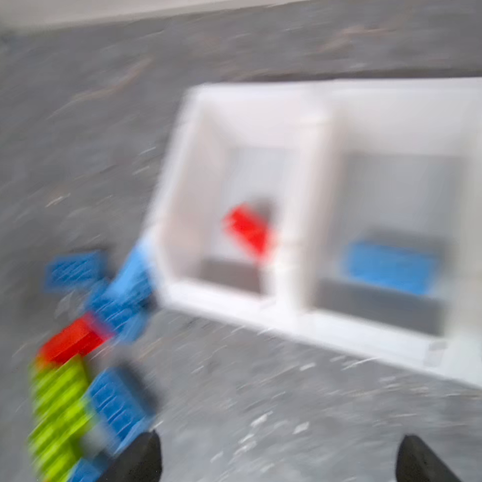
1. If I exchange the positions of the red lego at pixel (77, 339) and the blue brick at pixel (392, 268), which way does the blue brick at pixel (392, 268) travel in this photo, left or right?
Left
2. Relative to the red lego at pixel (77, 339), is steering to the left a move toward or away from it?
Toward
